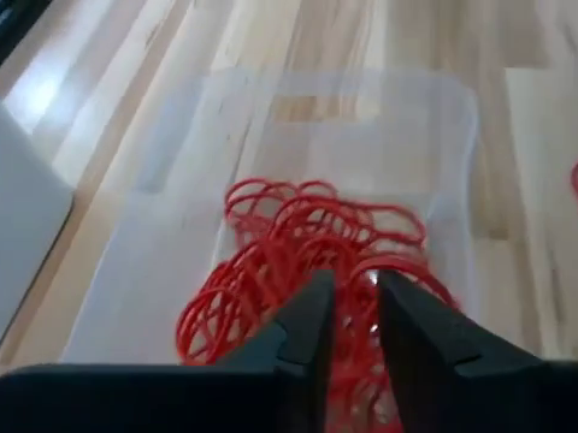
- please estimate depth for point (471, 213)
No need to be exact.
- 22 centimeters
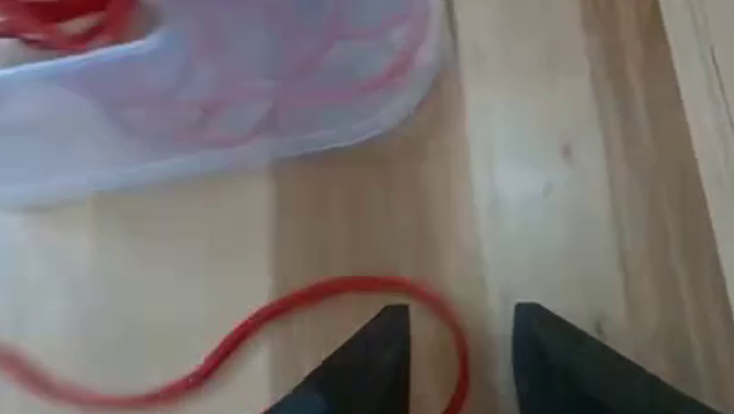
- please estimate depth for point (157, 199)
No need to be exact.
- 14 centimeters
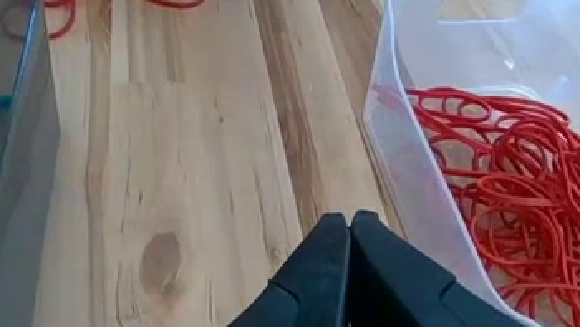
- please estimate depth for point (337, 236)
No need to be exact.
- 9 centimeters
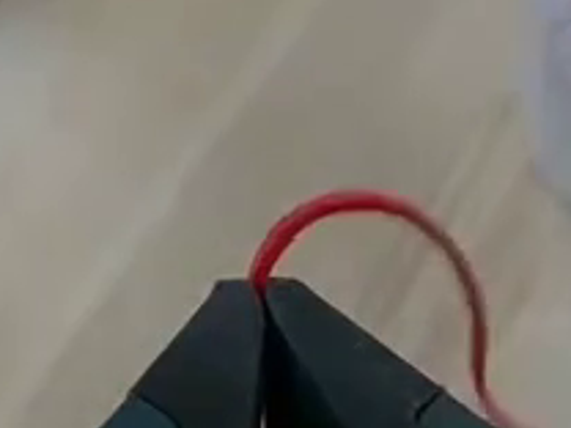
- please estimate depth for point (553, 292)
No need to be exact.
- 19 centimeters
